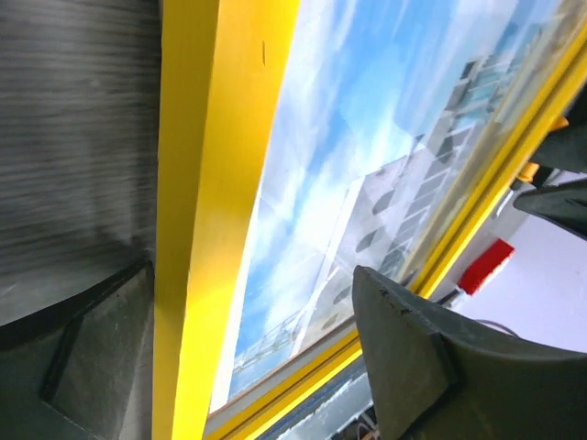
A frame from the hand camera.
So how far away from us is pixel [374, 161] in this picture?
20.4cm
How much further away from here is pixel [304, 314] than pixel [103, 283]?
16.9cm
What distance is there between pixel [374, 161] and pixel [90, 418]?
16.4cm
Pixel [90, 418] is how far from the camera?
9.0cm
